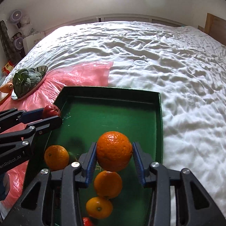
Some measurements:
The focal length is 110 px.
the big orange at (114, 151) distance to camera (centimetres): 9.4
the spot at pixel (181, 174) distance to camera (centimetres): 5.8
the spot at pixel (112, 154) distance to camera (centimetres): 9.3
